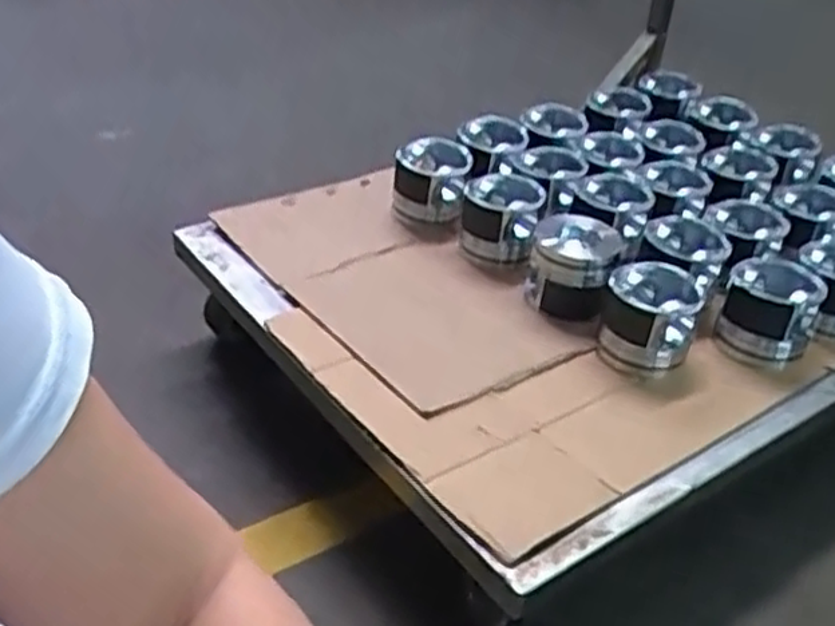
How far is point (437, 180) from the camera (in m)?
1.173
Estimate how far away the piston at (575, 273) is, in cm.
111.3
